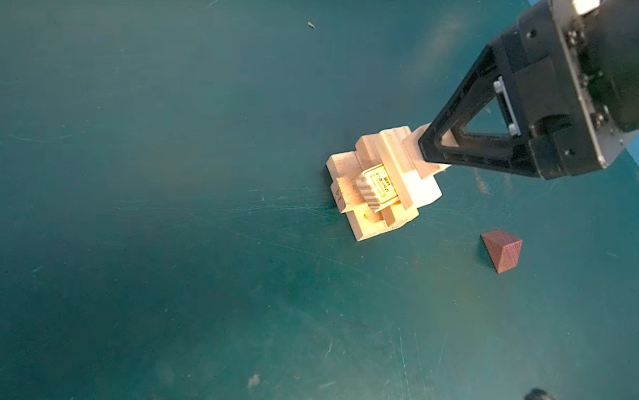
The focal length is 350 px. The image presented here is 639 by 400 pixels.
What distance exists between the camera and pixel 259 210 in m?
0.286

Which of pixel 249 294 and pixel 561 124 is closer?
pixel 561 124

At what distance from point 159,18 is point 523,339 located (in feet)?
1.420

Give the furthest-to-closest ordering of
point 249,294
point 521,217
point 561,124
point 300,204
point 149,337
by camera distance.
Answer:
point 521,217, point 300,204, point 249,294, point 149,337, point 561,124

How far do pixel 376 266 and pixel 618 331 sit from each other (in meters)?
0.303

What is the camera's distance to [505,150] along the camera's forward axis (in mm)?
177

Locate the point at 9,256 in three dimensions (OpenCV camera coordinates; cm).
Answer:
(-18.4, 3.1, 22.3)

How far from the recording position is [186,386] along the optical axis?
8.84 inches

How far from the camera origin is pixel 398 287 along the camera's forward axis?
300mm

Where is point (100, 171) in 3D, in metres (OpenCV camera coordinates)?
(-0.152, -0.019, 0.259)

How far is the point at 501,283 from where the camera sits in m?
0.340

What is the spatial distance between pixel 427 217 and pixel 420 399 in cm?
14.9

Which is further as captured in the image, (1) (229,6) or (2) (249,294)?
(1) (229,6)

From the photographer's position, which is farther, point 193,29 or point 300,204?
point 193,29

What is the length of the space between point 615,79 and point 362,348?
0.220 metres

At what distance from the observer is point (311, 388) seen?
0.811 feet

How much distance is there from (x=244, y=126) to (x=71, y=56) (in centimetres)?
13.4

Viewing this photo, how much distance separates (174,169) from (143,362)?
0.126m

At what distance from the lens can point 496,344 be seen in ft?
1.019

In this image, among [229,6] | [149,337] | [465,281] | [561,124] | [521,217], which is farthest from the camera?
[521,217]

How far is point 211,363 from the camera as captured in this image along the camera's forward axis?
234mm

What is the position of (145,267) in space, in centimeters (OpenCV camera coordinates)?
(-11.5, 4.3, 24.4)

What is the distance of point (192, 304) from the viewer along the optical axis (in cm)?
24.4
